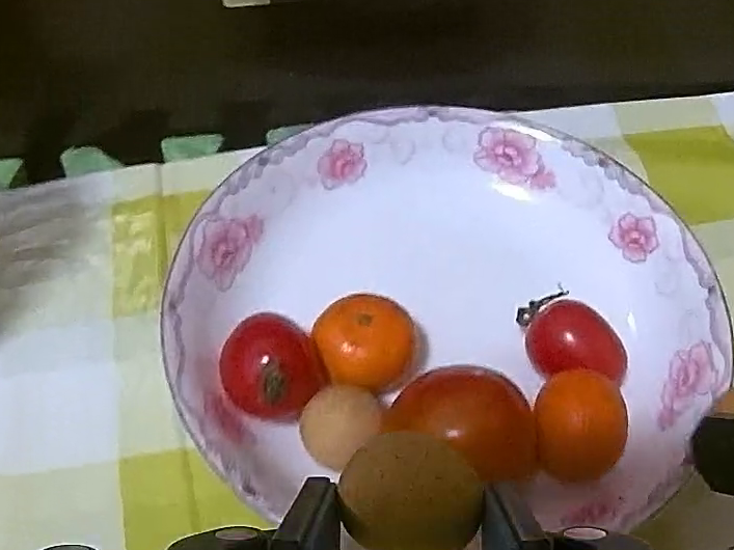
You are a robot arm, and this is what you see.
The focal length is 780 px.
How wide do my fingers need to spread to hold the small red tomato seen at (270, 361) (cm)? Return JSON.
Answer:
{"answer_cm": 3.0}
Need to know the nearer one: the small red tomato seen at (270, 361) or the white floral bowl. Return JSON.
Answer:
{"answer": "small red tomato"}
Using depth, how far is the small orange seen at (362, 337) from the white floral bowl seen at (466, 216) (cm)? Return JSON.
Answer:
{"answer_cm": 8.4}
